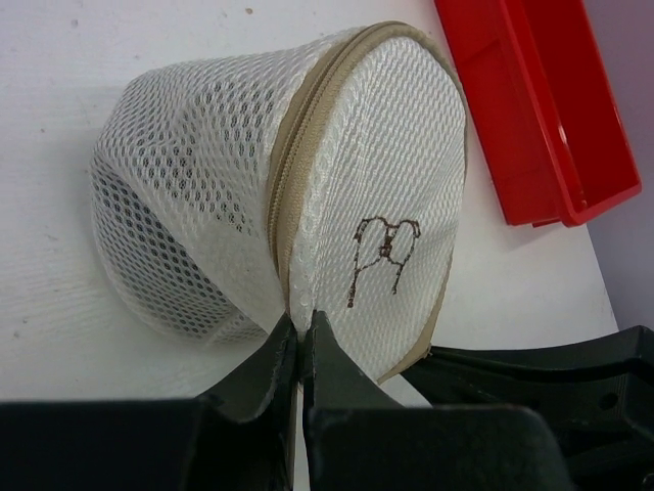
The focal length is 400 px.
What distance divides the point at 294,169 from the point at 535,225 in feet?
1.462

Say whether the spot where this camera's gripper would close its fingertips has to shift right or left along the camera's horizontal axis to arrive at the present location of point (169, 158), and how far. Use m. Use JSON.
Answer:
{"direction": "left", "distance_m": 0.053}

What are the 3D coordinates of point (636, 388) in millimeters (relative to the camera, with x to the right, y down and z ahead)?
(112, 52, 146)

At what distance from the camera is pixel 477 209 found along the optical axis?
44.5 centimetres

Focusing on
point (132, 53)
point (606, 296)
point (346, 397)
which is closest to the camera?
point (346, 397)

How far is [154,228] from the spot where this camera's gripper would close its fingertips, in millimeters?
80

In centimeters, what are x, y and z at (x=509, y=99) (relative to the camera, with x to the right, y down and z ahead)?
(19.2, -16.2, 43.1)

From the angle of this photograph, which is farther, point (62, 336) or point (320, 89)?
point (62, 336)

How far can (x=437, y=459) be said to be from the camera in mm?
31

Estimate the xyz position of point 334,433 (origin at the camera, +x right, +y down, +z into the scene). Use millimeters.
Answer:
(0, 15, 32)

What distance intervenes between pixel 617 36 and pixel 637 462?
0.684m

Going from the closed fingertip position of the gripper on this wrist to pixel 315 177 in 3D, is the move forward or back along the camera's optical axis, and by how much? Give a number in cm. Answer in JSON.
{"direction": "back", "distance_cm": 3.1}

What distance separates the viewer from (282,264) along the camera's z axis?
119mm

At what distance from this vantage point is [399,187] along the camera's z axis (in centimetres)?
15.6

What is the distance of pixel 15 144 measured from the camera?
0.657 feet

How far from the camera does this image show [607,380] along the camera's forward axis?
0.155 metres

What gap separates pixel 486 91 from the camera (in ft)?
1.480

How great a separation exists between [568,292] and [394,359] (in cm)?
46.0

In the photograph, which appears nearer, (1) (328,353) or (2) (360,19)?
(1) (328,353)

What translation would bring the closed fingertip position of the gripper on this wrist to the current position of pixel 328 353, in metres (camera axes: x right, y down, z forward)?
(0.007, 0.002, -0.048)

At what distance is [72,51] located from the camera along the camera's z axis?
0.224m

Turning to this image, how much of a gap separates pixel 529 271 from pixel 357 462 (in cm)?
51.7

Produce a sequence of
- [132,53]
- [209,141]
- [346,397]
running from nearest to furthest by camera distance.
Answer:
[346,397] < [209,141] < [132,53]

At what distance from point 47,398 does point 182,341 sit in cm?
6.6

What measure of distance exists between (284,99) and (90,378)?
17.4cm

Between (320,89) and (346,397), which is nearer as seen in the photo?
(346,397)

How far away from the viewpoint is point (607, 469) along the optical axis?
149 mm
